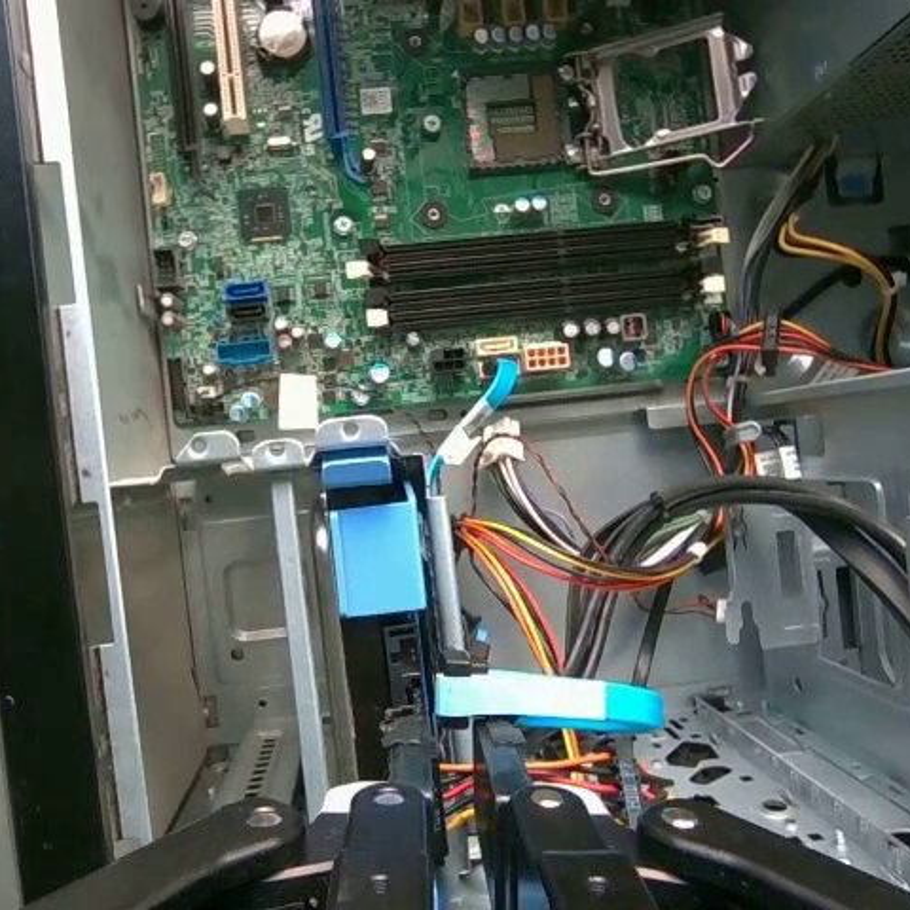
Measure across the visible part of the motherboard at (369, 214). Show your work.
True span ≈ 24.2 cm
Edges: (150, 214), (715, 214)
Span in the image = 715 - 150 = 565 px
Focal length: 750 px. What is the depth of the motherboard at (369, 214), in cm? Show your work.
Distance = focal length · true span / span in the image = 750 · 24.2 / 565 = 32.1 cm
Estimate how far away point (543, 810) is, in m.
0.11
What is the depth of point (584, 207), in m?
0.32
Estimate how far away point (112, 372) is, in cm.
25.8
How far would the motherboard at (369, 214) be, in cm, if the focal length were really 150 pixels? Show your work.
Distance = focal length · true span / span in the image = 150 · 24.2 / 565 = 6.4 cm
